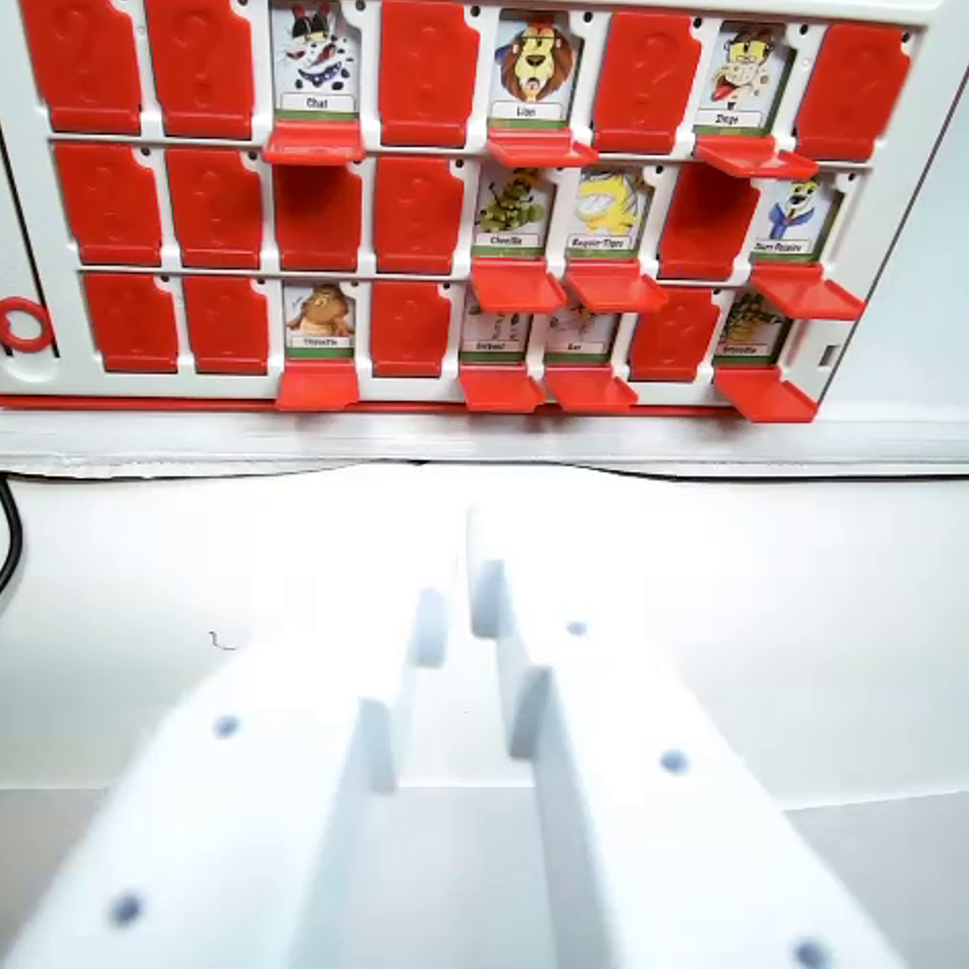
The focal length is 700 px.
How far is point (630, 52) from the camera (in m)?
0.203
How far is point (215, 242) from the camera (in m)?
0.229
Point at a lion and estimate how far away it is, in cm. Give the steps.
Pixel: (534, 60)
Edges: (513, 38), (559, 89)
Size in pixels = √((559 − 513)² + (89 − 38)²) = 69 px
Actual size ≈ 2.0 cm
Distance = focal length × actual size ÷ size in pixels = 700 × 2.0 ÷ 69 = 20.3 cm
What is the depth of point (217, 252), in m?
0.231
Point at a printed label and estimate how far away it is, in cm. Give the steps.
Pixel: (753, 68)
Edges: (712, 71), (781, 90)
Size in pixels = √((781 − 712)² + (90 − 71)²) = 72 px
Actual size ≈ 2.3 cm
Distance = focal length × actual size ÷ size in pixels = 700 × 2.3 ÷ 72 = 22.4 cm
